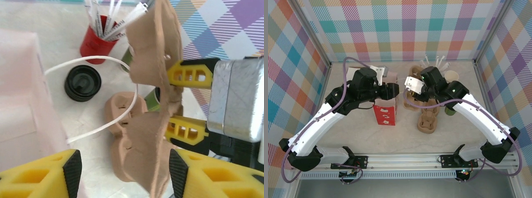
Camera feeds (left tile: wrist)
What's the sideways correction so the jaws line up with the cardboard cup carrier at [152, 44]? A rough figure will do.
1 inch right

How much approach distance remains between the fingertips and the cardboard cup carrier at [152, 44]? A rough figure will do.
About 3 inches

